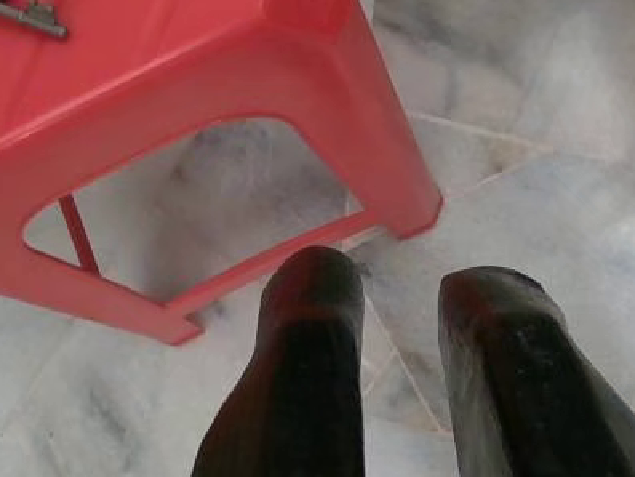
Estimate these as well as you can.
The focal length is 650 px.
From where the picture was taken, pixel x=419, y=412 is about 25 inches away.
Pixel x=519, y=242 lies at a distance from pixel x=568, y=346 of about 24 inches.
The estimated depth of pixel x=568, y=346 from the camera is 3 inches.
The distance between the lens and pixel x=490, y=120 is 26 inches.
